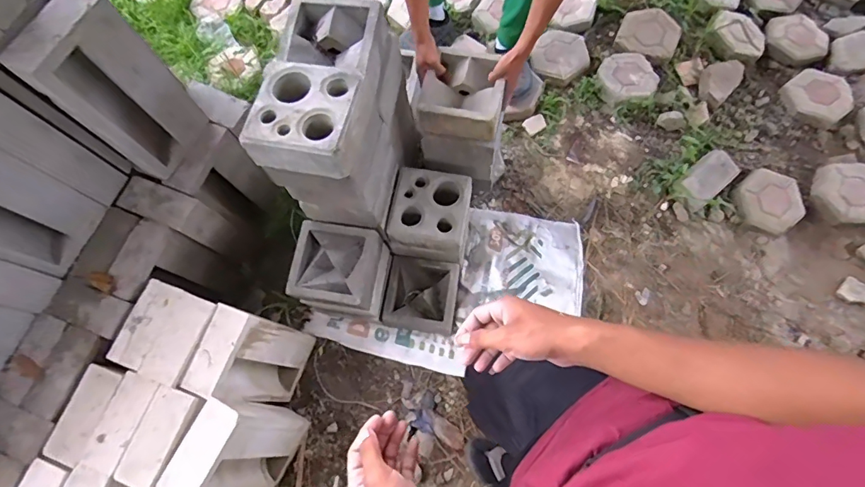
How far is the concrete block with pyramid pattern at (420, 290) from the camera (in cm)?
141.6
